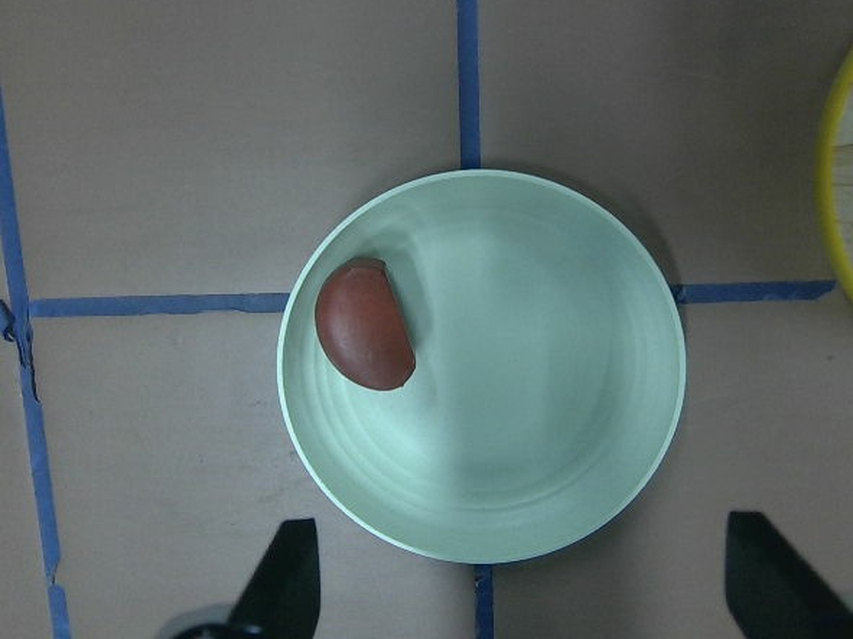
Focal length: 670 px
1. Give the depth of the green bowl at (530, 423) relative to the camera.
13.9 in
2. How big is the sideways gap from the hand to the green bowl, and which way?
Right: 0.8 in
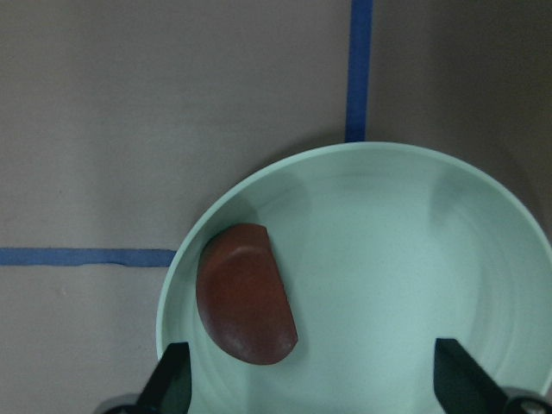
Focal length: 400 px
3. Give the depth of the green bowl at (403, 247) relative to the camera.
8.1 in
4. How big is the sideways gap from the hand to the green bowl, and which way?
Right: 2.0 in
